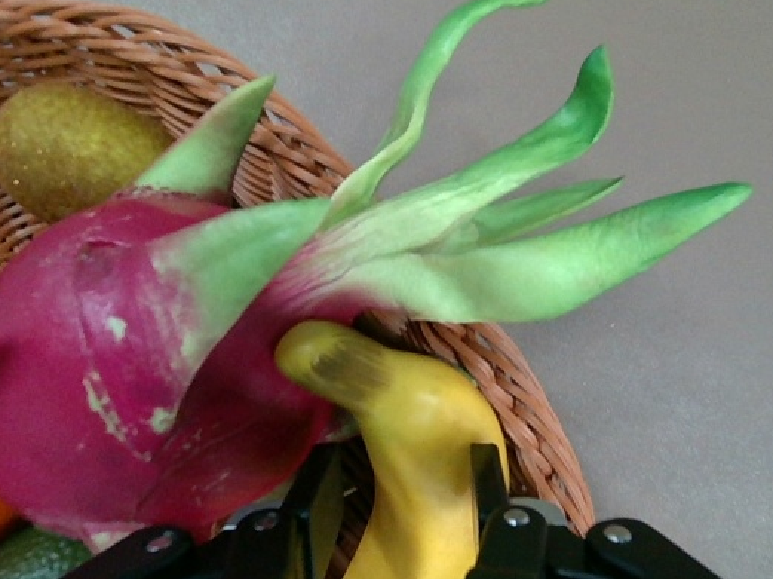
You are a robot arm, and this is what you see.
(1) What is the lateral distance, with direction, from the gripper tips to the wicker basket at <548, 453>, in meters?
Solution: 0.043 m to the right.
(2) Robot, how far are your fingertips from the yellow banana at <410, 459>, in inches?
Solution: 1.0 in.
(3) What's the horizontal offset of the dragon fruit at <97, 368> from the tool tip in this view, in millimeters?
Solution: 71 mm to the left.
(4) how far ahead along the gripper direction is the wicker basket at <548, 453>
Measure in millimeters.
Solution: 14 mm.
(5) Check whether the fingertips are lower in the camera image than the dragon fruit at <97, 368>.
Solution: Yes.
